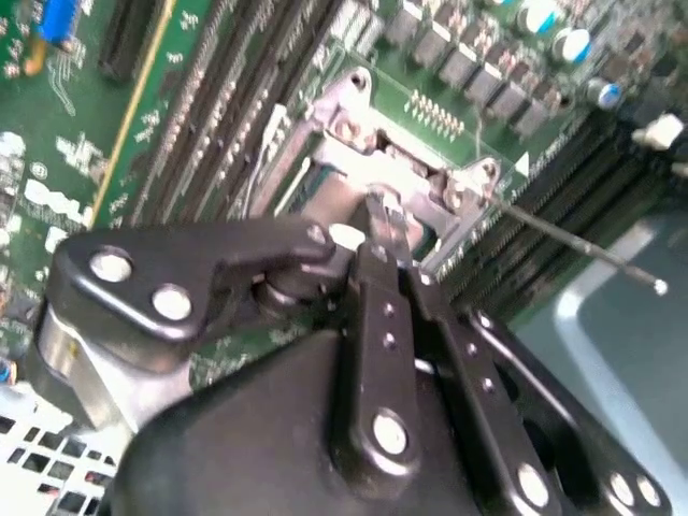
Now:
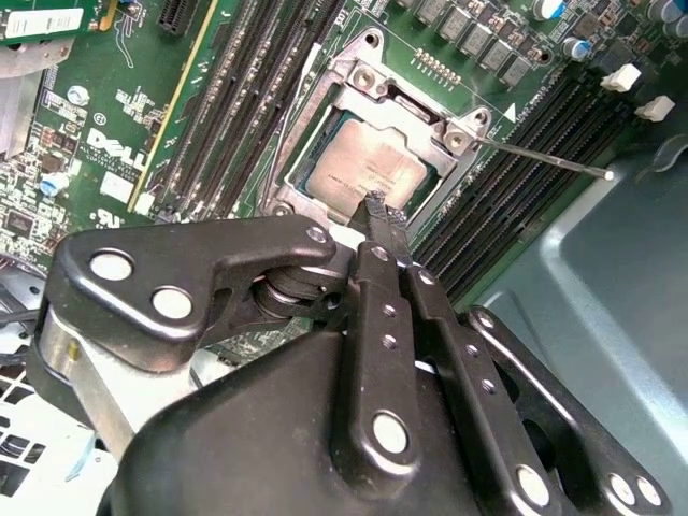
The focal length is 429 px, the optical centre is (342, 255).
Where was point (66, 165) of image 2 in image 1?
[4, 220]
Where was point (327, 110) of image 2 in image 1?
[305, 162]
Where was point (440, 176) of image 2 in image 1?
[439, 236]
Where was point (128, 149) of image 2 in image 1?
[75, 203]
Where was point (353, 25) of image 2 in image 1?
[335, 65]
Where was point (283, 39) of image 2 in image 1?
[250, 81]
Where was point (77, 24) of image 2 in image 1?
out of view
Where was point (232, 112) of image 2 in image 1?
[194, 163]
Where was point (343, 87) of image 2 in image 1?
[323, 137]
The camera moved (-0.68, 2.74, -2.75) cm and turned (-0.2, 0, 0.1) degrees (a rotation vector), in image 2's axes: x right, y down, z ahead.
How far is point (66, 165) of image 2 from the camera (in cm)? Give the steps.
Match in image 1: (4, 220)
Lens distortion: small
Corrected for the turn = (4, 220) rotated by (0.2, 0, -0.1) degrees = (4, 219)
Disparity in x = 4 - 66 = -62 px
Pixels from centre = 4 - 342 = -338 px
Depth = (focal length · move right - pixels from centre · move ahead) / disparity = (429 · (-0.68) - (-338) · (-2.75)) / (-62) = (-291.72 - 929.5) / (-62) = -1221.22 / (-62) = 19.7 cm
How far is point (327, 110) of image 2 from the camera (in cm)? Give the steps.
Match in image 1: (305, 162)
Lens distortion: small
Corrected for the turn = (305, 162) rotated by (0.2, 0, -0.1) degrees = (305, 160)
Disparity in y = 160 - 110 = 50 px
Pixels from centre = 160 - 255 = -95 px
Depth = (focal length · move down - pixels from centre · move ahead) / disparity = (429 · 2.74 - (-95) · (-2.75)) / 50 = (1175.46 - 261.25) / 50 = 914.21 / 50 = 18.3 cm
